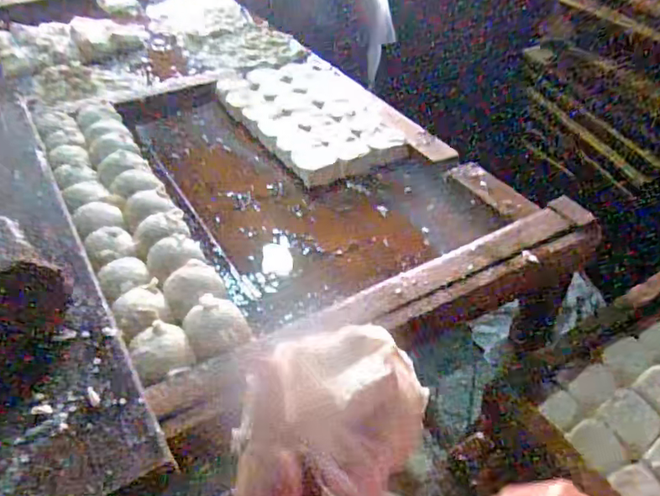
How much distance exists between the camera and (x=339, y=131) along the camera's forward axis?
85.8cm

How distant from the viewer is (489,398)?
568 mm

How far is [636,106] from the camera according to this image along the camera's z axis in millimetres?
750

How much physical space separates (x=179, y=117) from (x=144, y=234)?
1.076 feet

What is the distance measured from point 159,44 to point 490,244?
84.2 cm

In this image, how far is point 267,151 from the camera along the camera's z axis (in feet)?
2.77

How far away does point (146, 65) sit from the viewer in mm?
1090

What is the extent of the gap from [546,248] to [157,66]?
0.81m

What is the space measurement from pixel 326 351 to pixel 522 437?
0.894 feet

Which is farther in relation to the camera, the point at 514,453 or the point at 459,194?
the point at 459,194

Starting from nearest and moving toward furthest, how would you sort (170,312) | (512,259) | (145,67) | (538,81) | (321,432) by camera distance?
(321,432) → (170,312) → (512,259) → (538,81) → (145,67)

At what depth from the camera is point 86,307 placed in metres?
0.53

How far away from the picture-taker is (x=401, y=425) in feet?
1.23

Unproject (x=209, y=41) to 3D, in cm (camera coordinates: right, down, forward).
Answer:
(-24.9, -42.6, 115.1)

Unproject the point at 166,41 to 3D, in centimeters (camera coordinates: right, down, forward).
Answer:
(-34.3, -43.4, 117.1)

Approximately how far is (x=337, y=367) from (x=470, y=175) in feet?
1.66

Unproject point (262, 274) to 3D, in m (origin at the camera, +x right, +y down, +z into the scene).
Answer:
(-0.081, 0.032, 0.664)

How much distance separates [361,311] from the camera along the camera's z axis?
0.59 metres

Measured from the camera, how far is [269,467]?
1.067 ft

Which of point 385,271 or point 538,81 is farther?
point 538,81

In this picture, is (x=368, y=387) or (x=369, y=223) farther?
(x=369, y=223)

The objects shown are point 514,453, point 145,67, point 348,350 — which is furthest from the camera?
point 145,67

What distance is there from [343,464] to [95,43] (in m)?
1.08
